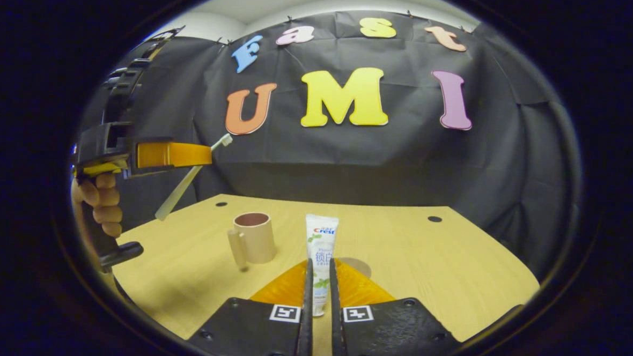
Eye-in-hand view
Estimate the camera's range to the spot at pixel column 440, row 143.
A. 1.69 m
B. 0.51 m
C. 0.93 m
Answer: B
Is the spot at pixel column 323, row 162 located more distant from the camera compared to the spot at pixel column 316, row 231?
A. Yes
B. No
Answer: A
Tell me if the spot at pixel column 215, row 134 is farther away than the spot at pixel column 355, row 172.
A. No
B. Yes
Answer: B
